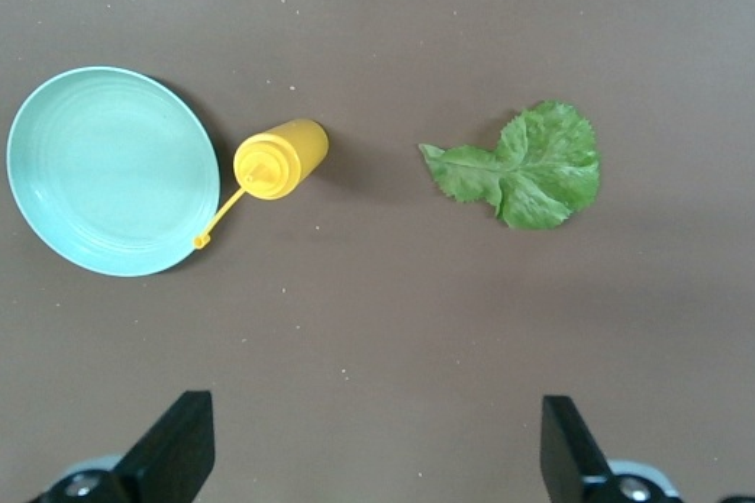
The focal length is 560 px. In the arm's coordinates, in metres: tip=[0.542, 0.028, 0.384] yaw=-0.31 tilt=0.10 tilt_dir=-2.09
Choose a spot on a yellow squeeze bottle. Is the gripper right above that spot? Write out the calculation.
Yellow squeeze bottle: at (276, 158)
Going straight down, the gripper lands at: (412, 181)
Error right in the picture ≈ -0.089 m
Error up in the picture ≈ 0.043 m
Picture right, in the arm's axes = (cos(yaw), sin(yaw)) = (cos(-0.31), sin(-0.31)) = (0.952, -0.305)
Picture up, in the arm's axes = (-sin(yaw), cos(yaw)) = (0.305, 0.952)
Move = error right × picture right + error up × picture up = -0.089 × (0.952, -0.305) + 0.043 × (0.305, 0.952) = (-0.072, 0.068) m
New position = tip + move = (0.542, 0.028) + (-0.072, 0.068) = (0.470, 0.096) m
Distance to move = √((-0.072)² + 0.068²) = 0.099 m
Lined up (within 0.02 m)? 0.099 ≥ 0.02, so no
